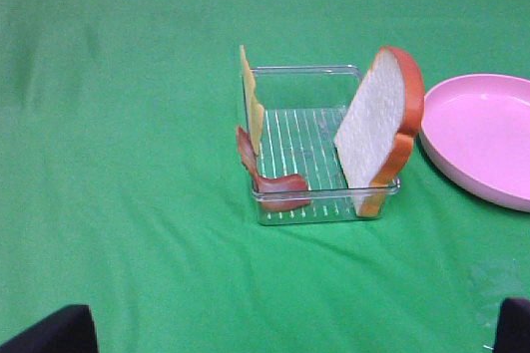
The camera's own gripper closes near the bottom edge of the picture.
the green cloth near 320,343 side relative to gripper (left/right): Right.
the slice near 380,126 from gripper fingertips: 13.2in.
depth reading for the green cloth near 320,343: 15.3in.
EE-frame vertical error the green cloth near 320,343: Down by 6.6in.
